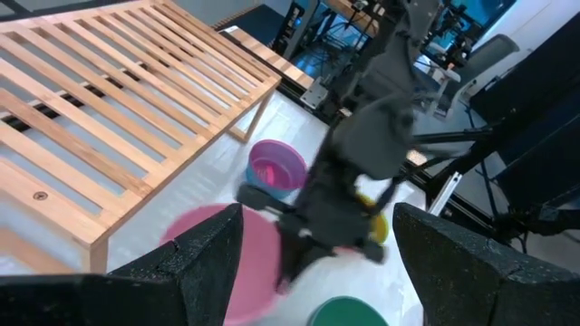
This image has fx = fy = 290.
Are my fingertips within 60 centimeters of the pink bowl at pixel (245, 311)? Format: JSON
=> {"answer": true}
